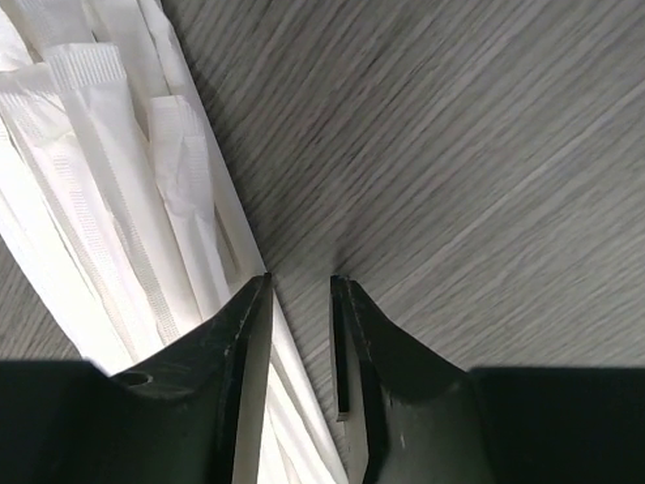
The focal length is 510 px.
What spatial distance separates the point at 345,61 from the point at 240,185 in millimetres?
44

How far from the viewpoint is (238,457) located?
88 millimetres

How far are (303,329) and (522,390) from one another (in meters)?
0.136

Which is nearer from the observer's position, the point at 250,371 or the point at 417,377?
the point at 417,377

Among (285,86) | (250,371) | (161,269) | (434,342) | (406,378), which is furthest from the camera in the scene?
(434,342)

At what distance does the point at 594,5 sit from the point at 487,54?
0.073ft

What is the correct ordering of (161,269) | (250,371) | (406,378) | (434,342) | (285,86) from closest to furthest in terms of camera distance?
(406,378) < (250,371) < (285,86) < (161,269) < (434,342)

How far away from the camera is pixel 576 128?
0.120 m

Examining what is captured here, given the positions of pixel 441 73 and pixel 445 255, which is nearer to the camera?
pixel 441 73

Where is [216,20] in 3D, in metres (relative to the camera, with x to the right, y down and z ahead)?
(-0.024, -0.051, 0.115)

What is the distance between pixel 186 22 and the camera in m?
0.116

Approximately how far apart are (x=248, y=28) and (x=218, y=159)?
3.4cm

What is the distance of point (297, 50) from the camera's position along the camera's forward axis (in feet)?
0.383

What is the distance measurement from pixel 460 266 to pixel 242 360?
0.079m

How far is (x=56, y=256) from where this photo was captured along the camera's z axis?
14.9 centimetres

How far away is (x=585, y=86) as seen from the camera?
0.114 metres

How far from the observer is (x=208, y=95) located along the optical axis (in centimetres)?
12.6

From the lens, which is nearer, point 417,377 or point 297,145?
point 417,377

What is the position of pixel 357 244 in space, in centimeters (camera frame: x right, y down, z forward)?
(1.0, 0.1, 14.6)

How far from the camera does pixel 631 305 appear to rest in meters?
0.147

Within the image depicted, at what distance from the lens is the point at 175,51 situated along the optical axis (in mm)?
117

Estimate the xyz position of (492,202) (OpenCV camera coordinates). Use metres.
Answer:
(0.044, -0.010, 0.133)

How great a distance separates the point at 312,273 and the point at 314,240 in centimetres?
1.2
